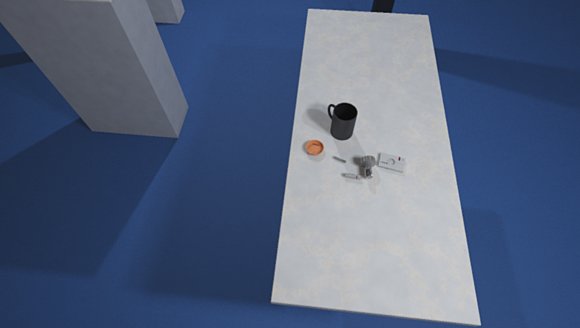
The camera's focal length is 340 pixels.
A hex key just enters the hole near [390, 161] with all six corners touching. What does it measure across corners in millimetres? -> 26
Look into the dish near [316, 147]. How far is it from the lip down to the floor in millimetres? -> 11
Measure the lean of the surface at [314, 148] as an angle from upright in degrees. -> 90
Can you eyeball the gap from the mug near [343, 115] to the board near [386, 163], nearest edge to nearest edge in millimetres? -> 114
